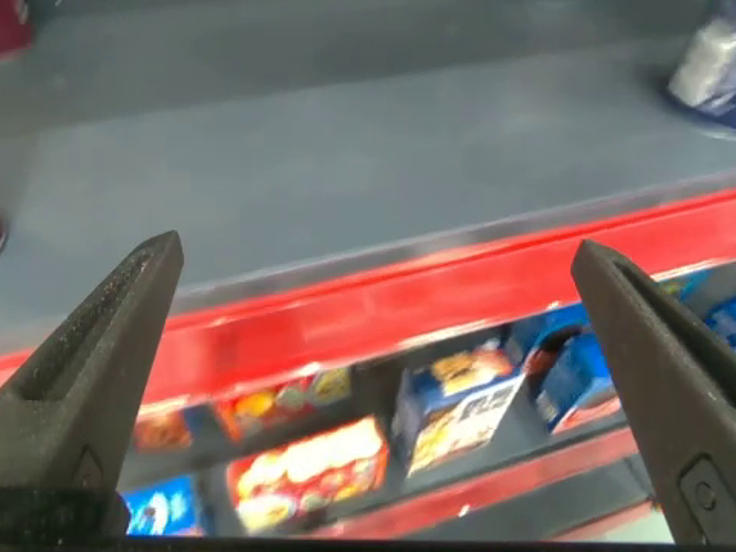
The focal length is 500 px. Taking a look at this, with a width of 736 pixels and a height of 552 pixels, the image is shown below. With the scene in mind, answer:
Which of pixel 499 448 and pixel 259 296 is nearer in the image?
pixel 259 296

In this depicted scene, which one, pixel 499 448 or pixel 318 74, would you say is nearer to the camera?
pixel 318 74

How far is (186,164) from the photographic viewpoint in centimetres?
25.4

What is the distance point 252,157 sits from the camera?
0.261m

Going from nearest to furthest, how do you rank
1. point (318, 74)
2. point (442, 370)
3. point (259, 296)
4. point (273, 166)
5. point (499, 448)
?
point (259, 296), point (273, 166), point (318, 74), point (442, 370), point (499, 448)

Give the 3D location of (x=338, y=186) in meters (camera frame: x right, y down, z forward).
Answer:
(-0.015, -0.044, 0.248)

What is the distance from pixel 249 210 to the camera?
0.768 ft

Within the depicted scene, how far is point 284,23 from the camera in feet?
1.191

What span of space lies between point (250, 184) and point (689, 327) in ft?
0.652

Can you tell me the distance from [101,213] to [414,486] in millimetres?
453

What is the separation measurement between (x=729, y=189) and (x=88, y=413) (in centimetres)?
31.2

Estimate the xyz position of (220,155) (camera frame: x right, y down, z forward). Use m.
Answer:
(-0.078, -0.064, 0.261)

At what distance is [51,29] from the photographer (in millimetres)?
343

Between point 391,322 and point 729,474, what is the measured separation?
0.158 metres

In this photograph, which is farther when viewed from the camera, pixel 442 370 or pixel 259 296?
pixel 442 370

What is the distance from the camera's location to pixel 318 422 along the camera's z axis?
58.4 centimetres

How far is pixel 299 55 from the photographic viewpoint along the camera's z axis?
13.09 inches

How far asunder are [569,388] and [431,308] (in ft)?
1.295

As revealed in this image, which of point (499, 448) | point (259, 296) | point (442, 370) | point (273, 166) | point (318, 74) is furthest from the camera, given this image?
point (499, 448)

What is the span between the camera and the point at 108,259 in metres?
0.210

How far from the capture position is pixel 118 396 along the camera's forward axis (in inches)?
3.49

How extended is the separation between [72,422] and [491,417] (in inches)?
19.53

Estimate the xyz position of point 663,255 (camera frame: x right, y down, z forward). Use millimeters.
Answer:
(151, -11, 265)
